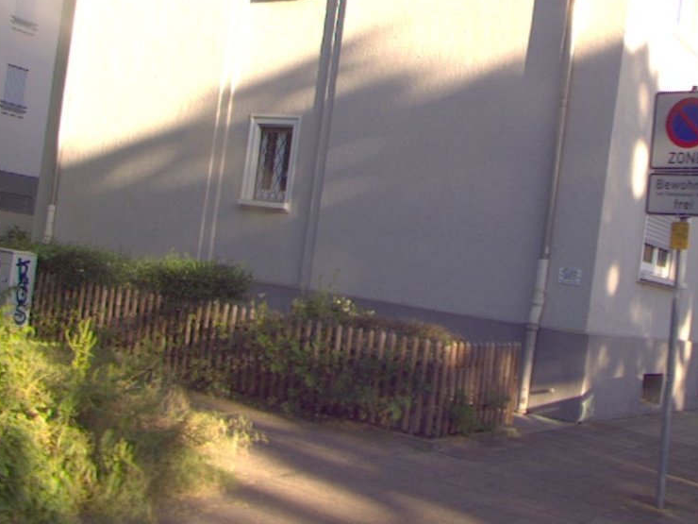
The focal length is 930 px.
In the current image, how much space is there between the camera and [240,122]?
1432 cm

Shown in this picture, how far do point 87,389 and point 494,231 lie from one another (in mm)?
6752

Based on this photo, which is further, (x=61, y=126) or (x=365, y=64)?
(x=61, y=126)

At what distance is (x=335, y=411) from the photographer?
8.76 metres

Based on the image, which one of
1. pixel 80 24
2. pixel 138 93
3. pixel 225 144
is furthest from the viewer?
pixel 80 24

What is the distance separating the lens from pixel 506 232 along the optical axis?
37.0ft

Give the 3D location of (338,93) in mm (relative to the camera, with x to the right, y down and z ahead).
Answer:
(-121, -2235, 13049)

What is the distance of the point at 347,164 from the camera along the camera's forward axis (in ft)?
42.2

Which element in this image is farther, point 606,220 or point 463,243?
point 463,243

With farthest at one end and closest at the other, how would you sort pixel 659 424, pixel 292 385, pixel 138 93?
1. pixel 138 93
2. pixel 659 424
3. pixel 292 385

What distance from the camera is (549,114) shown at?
36.2 feet

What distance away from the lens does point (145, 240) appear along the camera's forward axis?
50.1ft

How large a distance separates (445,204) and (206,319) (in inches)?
145

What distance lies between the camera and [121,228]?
51.3ft

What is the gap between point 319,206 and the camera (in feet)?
43.1

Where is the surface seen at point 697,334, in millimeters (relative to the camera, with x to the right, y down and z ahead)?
(5360, 1071, 13820)

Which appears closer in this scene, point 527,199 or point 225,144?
point 527,199

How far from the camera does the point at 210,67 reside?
14672mm

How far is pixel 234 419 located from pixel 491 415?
245cm

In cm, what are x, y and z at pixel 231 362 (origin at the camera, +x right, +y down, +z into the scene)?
(-116, 96, 944)

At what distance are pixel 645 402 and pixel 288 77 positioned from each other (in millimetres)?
6802

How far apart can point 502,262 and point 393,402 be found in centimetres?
364

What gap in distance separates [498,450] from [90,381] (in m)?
3.72
